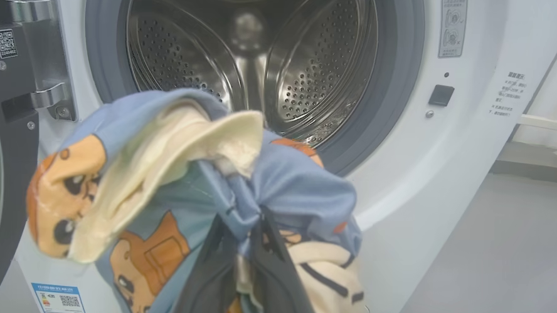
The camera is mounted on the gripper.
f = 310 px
Could you estimate how far the spot at (409, 252) is from the camera in metres?
0.451

Going by depth from the camera, is the spot at (547, 139) the nearer one relative to the spot at (433, 73)?
No.

Which lies at a shorter distance from the camera: the spot at (551, 171) or the spot at (375, 156)?
spot at (375, 156)

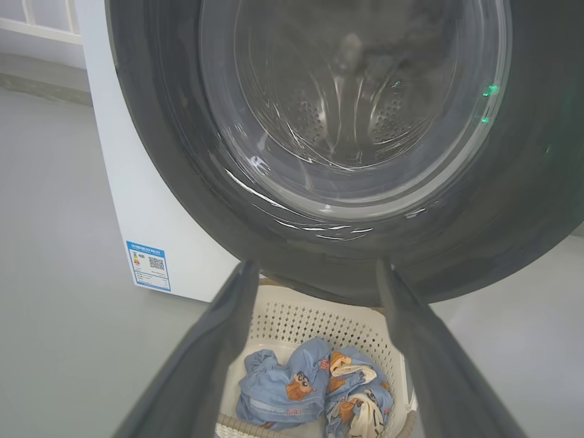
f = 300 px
Could you estimate how far the washing machine at (138, 182) is from the camera in metres?
0.466

Going by depth from the camera, is the spot at (50, 166) the nearer one relative to the spot at (308, 60)?
No.

Which lies at a shorter distance from the camera: the spot at (516, 403) or the spot at (372, 169)?
spot at (372, 169)

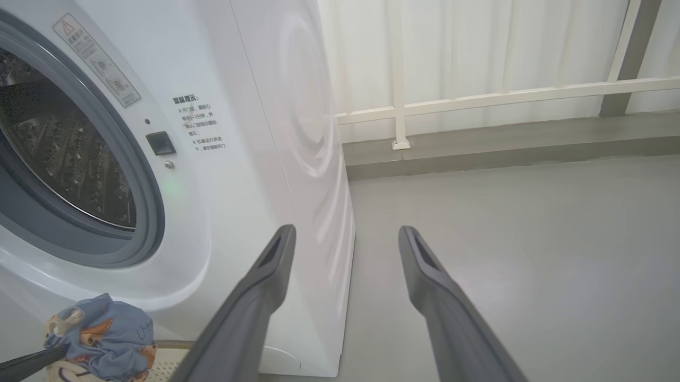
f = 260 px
Could you estimate how far the perforated steel drum at (63, 148) is from the camera in metres?
0.484

Going by depth from the camera, is the white railing at (477, 98) the nearer one relative to the washing machine at (239, 158)?
No.

